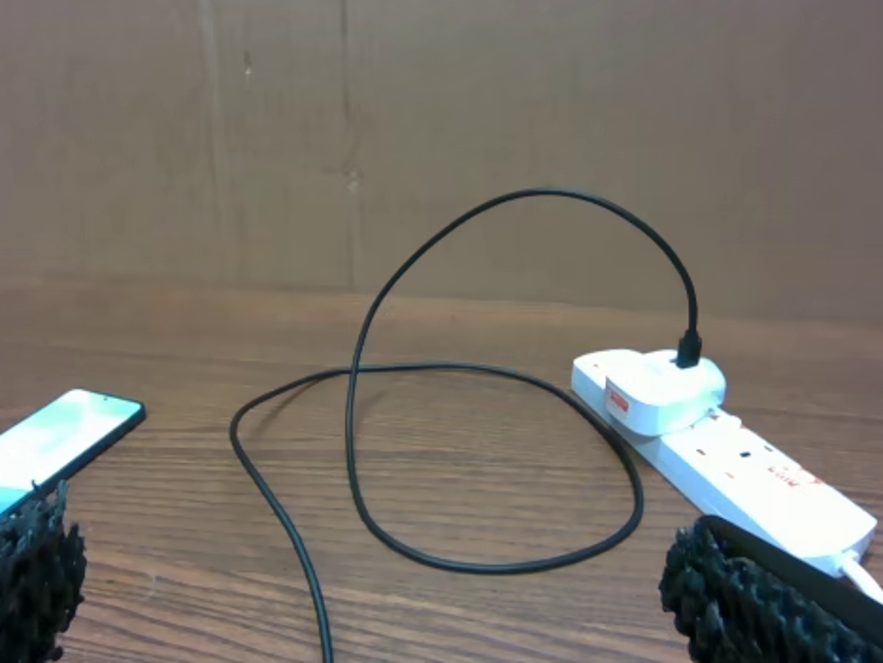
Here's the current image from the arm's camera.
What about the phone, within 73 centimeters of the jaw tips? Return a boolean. True
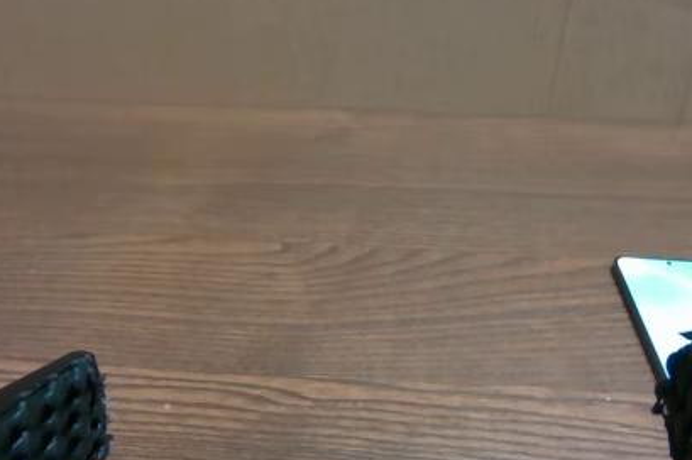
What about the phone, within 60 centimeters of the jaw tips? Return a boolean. True
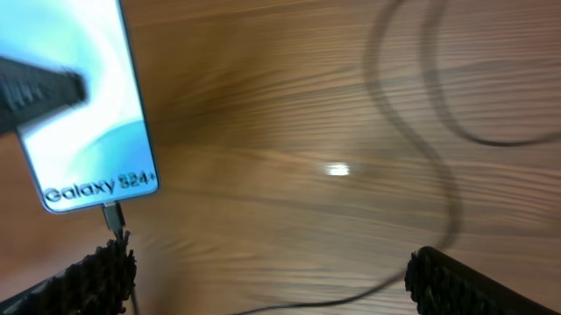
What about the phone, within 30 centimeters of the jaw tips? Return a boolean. True
